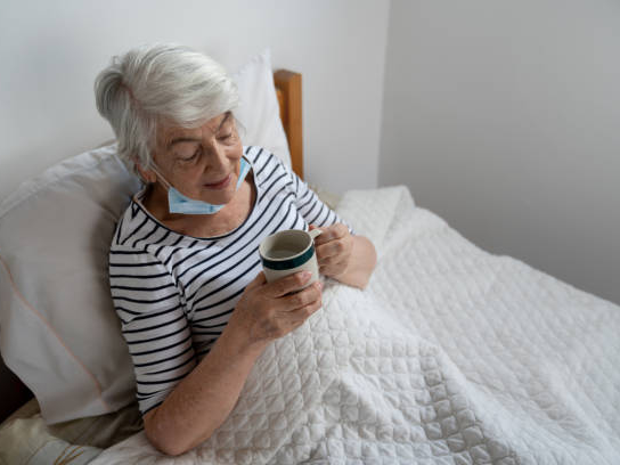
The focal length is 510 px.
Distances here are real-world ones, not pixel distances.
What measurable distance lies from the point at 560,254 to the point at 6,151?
1.96 metres

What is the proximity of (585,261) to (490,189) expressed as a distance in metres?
0.45

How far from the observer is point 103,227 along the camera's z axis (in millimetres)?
1079

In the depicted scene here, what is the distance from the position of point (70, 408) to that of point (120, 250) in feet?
1.23

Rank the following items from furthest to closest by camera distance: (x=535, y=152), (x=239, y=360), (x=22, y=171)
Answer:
1. (x=535, y=152)
2. (x=22, y=171)
3. (x=239, y=360)

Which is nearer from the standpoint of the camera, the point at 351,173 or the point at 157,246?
the point at 157,246

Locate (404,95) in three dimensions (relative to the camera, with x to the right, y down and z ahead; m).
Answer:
(0.42, -0.61, 2.25)

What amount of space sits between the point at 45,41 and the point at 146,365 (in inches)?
28.5

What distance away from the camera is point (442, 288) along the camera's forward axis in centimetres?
139

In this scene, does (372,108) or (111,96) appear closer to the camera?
(111,96)

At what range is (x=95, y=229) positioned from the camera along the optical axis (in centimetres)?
106

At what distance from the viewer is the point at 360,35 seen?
2.04 m

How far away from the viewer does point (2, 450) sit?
99 centimetres

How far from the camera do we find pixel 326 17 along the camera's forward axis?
1.83 m

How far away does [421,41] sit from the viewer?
2.09 metres

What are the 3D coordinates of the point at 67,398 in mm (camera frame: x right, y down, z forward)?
(-517, 354, 1066)

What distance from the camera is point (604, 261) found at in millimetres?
1961

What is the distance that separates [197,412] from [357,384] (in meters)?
0.31

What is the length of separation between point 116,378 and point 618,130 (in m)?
1.72

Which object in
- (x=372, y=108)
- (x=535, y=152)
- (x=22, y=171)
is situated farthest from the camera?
(x=372, y=108)

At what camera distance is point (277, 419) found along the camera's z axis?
970 millimetres

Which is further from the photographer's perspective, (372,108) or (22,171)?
(372,108)

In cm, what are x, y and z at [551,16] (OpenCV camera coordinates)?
(81, -72, 172)
